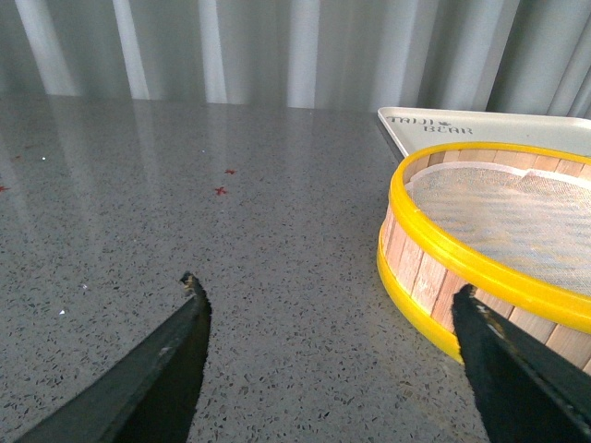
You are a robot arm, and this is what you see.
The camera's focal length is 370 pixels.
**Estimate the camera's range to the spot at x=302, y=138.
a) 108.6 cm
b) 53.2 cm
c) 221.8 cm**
b

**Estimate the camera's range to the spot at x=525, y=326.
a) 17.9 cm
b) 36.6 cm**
a

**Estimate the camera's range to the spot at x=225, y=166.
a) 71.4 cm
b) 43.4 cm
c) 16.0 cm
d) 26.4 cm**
b

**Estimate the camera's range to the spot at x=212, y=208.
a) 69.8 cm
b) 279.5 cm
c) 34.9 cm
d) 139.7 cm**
c

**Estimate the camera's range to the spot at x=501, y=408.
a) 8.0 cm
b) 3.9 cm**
a

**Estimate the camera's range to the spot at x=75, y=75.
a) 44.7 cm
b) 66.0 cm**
b

